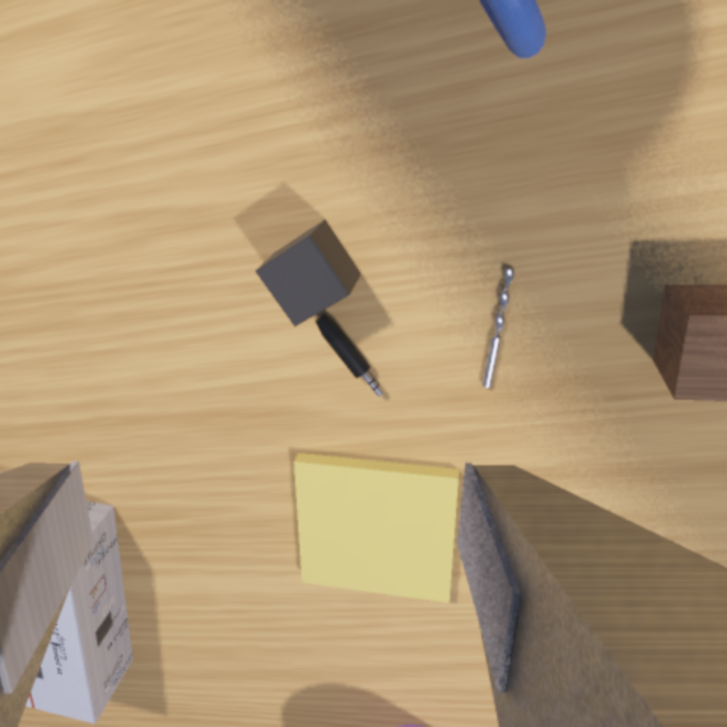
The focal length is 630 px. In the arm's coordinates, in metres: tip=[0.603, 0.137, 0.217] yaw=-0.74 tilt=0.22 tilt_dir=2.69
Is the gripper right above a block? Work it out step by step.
Block: at (723, 343)
Spot straight below the gripper: (397, 239)
Offset right in the picture ≈ 0.121 m
Offset up in the picture ≈ -0.021 m
Picture right, in the arm's axes = (cos(yaw), sin(yaw)) = (cos(-0.74), sin(-0.74)) = (0.738, -0.674)
Picture up, in the arm's axes = (-sin(yaw), cos(yaw)) = (0.674, 0.738)
Move = offset right * picture right + offset up * picture up = 0.121 * (0.738, -0.674) + (-0.021) * (0.674, 0.738) = (0.075, -0.097) m
Target = tip + move = (0.603, 0.137) + (0.075, -0.097) = (0.678, 0.040) m
Length of the move = sqrt(0.075^2 + (-0.097)^2) = 0.123 m
Lined up (within 0.02 m)? 0.123 >= 0.02, so no
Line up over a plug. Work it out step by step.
Plug: at (346, 350)
Spot straight below the gripper: (397, 239)
Offset right in the picture ≈ -0.019 m
Offset up in the picture ≈ -0.050 m
Picture right, in the arm's axes = (cos(yaw), sin(yaw)) = (cos(-0.74), sin(-0.74)) = (0.738, -0.674)
Picture up, in the arm's axes = (-sin(yaw), cos(yaw)) = (0.674, 0.738)
Move = offset right * picture right + offset up * picture up = -0.019 * (0.738, -0.674) + (-0.050) * (0.674, 0.738) = (-0.048, -0.024) m
Target = tip + move = (0.603, 0.137) + (-0.048, -0.024) = (0.555, 0.113) m
Length of the move = sqrt((-0.048)^2 + (-0.024)^2) = 0.054 m
Lined up to begin with (within 0.02 m)? 0.054 >= 0.02, so no
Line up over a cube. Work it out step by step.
Cube: at (309, 273)
Spot straight below the gripper: (397, 239)
Offset right in the picture ≈ -0.031 m
Offset up in the picture ≈ -0.008 m
Picture right, in the arm's axes = (cos(yaw), sin(yaw)) = (cos(-0.74), sin(-0.74)) = (0.738, -0.674)
Picture up, in the arm's axes = (-sin(yaw), cos(yaw)) = (0.674, 0.738)
Move = offset right * picture right + offset up * picture up = -0.031 * (0.738, -0.674) + (-0.008) * (0.674, 0.738) = (-0.028, 0.015) m
Target = tip + move = (0.603, 0.137) + (-0.028, 0.015) = (0.575, 0.152) m
Length of the move = sqrt((-0.028)^2 + 0.015^2) = 0.032 m
Lined up to begin with (within 0.02 m)? 0.032 >= 0.02, so no
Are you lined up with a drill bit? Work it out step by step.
Drill bit: at (499, 327)
Spot straight below the gripper: (397, 239)
Offset right in the picture ≈ 0.046 m
Offset up in the picture ≈ -0.035 m
Picture right, in the arm's axes = (cos(yaw), sin(yaw)) = (cos(-0.74), sin(-0.74)) = (0.738, -0.674)
Picture up, in the arm's axes = (-sin(yaw), cos(yaw)) = (0.674, 0.738)
Move = offset right * picture right + offset up * picture up = 0.046 * (0.738, -0.674) + (-0.035) * (0.674, 0.738) = (0.010, -0.057) m
Target = tip + move = (0.603, 0.137) + (0.010, -0.057) = (0.613, 0.080) m
Length of the move = sqrt(0.010^2 + (-0.057)^2) = 0.058 m
Lined up (within 0.02 m)? 0.058 >= 0.02, so no
